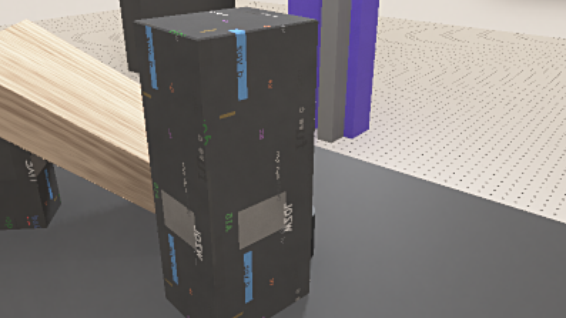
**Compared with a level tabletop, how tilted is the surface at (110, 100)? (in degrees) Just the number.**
34

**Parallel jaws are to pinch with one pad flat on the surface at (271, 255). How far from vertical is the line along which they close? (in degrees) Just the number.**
90

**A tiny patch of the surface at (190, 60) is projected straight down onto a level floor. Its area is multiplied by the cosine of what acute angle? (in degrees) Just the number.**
90

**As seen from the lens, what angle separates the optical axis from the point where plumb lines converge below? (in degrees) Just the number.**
65

